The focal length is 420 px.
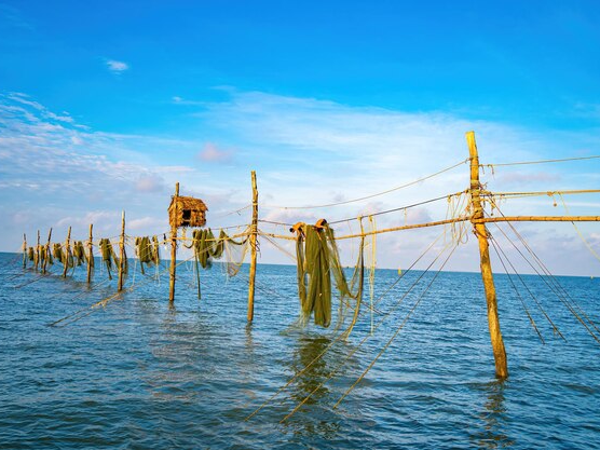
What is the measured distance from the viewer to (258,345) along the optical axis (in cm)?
1652

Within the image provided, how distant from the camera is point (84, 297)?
103ft

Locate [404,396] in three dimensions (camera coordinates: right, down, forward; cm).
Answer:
(286, 471, 1145)

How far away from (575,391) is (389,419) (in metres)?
7.17

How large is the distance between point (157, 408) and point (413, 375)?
811 centimetres

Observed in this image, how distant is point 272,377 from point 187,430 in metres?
4.13

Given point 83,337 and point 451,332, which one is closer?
point 83,337

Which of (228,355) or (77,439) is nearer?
(77,439)

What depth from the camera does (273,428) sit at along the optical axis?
8765 mm

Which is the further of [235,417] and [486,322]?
[486,322]

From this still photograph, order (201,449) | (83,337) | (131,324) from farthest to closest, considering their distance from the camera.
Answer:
(131,324)
(83,337)
(201,449)

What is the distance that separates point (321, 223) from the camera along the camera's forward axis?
13.1 meters

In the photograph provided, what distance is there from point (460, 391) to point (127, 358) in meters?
10.3

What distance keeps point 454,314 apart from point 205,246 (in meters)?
21.0

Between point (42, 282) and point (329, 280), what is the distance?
137ft

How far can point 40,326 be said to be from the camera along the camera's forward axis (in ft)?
62.3

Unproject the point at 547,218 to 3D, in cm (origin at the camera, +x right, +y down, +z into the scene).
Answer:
(579, -14, 971)

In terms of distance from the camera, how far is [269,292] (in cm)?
4968

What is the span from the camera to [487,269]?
438 inches

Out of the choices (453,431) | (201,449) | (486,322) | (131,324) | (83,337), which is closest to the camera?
(201,449)

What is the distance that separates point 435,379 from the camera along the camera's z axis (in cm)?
1323

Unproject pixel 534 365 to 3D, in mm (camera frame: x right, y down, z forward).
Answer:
(8841, 5294, 15657)

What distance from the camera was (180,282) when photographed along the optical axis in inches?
2437
